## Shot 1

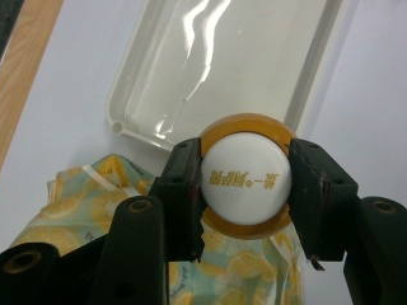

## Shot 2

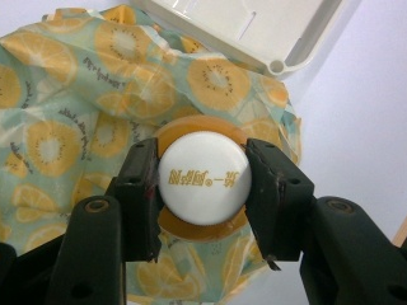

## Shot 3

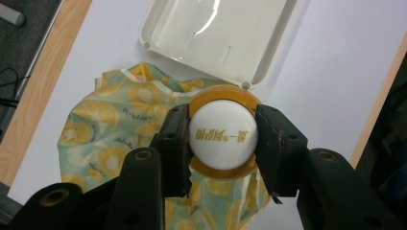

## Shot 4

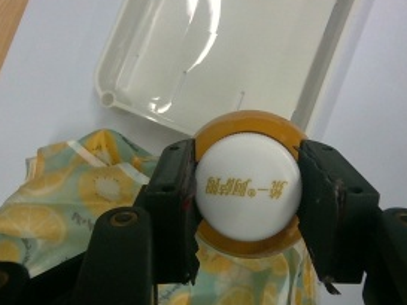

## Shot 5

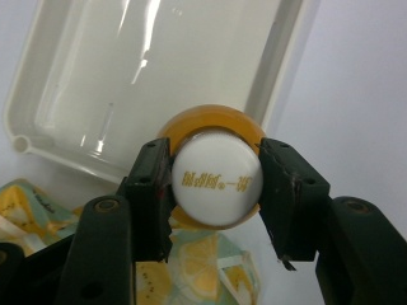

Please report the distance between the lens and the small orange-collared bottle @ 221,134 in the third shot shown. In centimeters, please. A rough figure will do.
10 cm

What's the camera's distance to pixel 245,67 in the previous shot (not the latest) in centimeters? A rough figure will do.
33 cm

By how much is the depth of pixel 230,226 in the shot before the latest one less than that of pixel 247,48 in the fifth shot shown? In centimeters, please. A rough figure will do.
16 cm

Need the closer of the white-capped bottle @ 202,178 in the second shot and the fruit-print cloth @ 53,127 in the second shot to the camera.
the white-capped bottle

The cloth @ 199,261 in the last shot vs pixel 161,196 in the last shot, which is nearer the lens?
pixel 161,196 in the last shot

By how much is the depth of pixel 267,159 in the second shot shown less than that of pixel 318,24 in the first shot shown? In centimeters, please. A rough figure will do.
22 cm

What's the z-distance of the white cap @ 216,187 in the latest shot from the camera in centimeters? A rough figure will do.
10 cm

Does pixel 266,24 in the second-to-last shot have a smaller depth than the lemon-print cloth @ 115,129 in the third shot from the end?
no

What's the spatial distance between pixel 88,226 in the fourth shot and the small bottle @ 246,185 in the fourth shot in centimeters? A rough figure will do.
19 cm

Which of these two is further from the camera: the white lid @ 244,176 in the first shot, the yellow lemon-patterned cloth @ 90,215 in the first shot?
the yellow lemon-patterned cloth

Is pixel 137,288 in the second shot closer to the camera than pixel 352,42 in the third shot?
yes

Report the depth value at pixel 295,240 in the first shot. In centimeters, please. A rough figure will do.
29 cm

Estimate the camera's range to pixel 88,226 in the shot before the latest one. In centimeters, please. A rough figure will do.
25 cm

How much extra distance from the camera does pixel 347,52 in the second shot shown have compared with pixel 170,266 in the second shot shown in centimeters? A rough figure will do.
11 cm

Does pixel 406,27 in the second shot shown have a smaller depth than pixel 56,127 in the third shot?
yes

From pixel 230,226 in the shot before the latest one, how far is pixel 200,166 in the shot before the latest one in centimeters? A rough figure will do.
2 cm

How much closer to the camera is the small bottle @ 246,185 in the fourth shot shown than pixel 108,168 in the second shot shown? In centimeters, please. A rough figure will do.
17 cm

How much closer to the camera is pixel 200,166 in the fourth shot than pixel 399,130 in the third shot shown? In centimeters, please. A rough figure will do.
25 cm

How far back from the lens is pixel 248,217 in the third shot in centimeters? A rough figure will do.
29 cm

